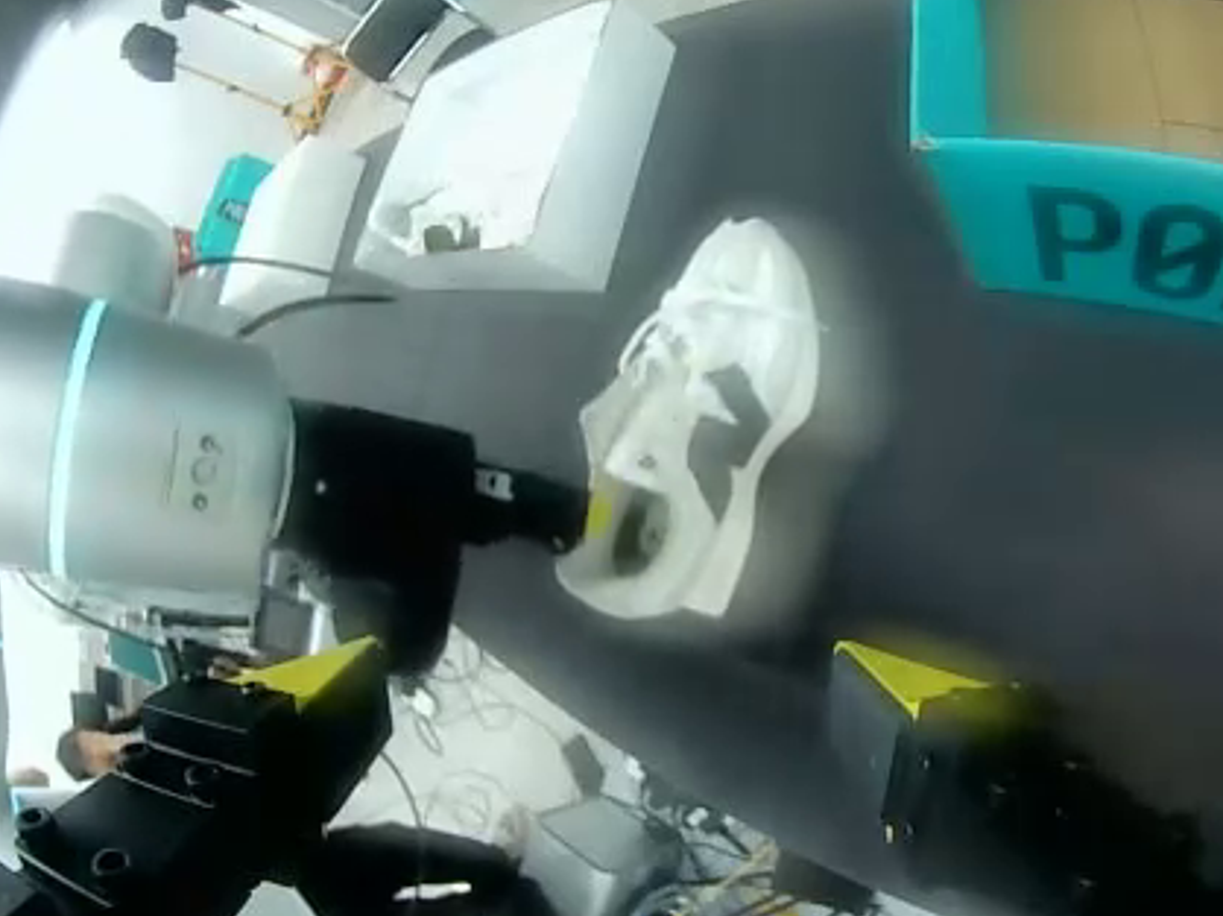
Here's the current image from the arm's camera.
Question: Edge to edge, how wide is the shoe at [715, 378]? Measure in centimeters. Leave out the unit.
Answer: 11.7

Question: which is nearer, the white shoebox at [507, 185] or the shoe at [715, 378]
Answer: shoe

